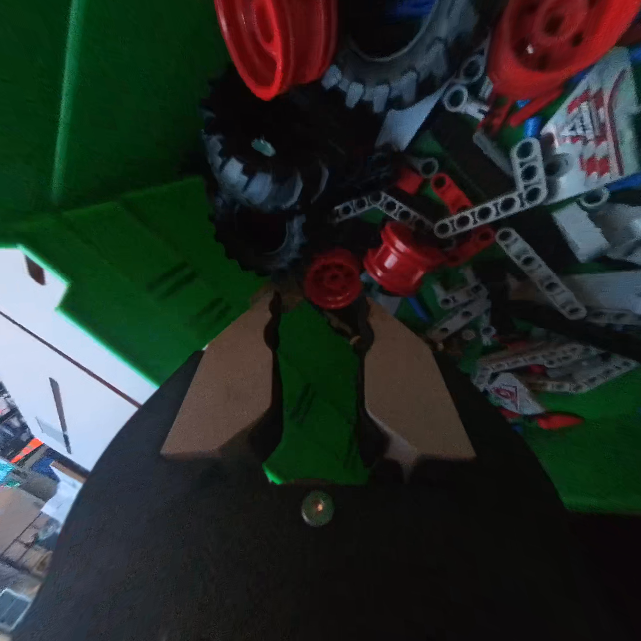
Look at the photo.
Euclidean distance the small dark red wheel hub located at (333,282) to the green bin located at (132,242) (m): 0.095
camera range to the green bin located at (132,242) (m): 0.120
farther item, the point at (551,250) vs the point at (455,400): point at (551,250)
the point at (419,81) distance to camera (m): 0.079
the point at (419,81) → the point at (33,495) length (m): 6.820
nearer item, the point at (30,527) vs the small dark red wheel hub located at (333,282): small dark red wheel hub located at (333,282)
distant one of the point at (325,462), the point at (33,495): point at (33,495)
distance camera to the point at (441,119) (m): 0.104
